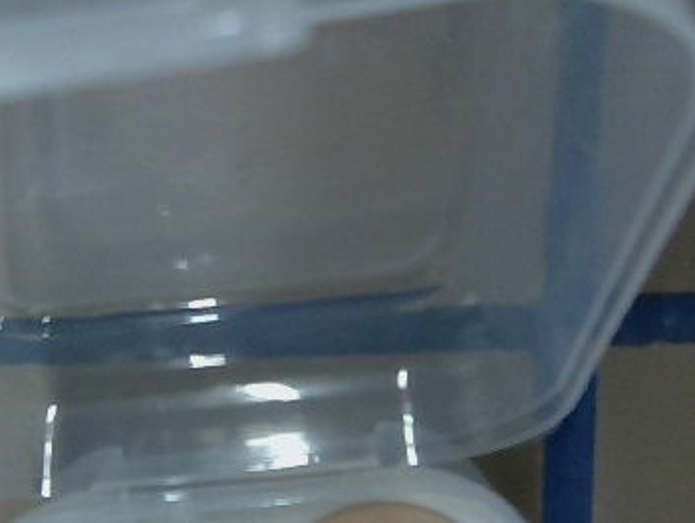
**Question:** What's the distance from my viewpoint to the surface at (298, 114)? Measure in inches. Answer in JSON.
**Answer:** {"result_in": 6.7}

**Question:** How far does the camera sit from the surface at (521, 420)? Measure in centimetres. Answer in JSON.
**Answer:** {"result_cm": 18.5}

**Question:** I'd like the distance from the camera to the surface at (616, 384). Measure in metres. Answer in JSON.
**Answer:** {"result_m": 0.185}

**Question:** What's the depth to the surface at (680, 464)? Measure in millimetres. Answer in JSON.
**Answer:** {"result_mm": 189}

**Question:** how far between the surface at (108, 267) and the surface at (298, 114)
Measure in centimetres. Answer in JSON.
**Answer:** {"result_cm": 4.7}

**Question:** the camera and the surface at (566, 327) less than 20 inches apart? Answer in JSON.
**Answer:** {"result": true}

